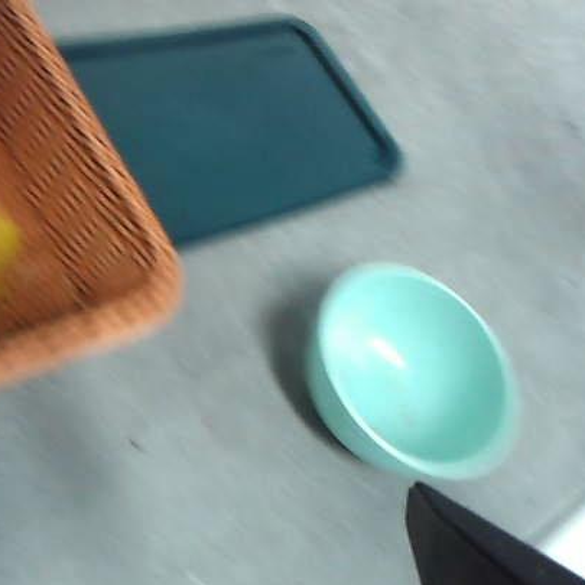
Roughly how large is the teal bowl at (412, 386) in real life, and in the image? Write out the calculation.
True size ≈ 12.3 cm
Opposite edges: (311, 343), (516, 401)
Size in pixels = √((516 - 311)² + (401 - 343)²) = 213 px
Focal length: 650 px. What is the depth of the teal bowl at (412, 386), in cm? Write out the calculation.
Distance from the camera = focal length · true size / size in pixels = 650 · 12.3 / 213 = 37.5 cm
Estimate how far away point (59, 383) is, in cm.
34.0
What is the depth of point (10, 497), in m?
0.308
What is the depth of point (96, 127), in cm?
34.1
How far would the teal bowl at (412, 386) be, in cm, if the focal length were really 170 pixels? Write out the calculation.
Distance from the camera = focal length · true size / size in pixels = 170 · 12.3 / 213 = 9.8 cm
